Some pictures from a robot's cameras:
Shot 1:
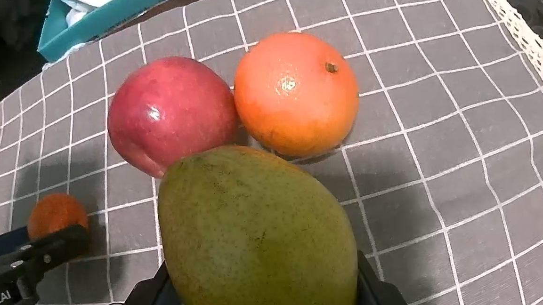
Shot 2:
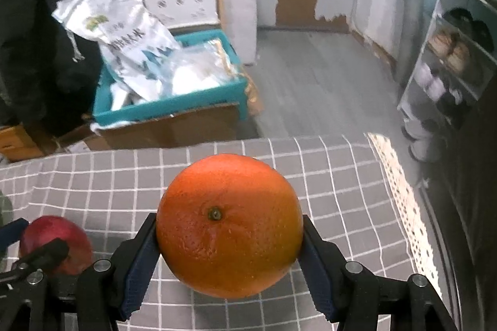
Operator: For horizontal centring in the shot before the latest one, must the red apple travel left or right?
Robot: right
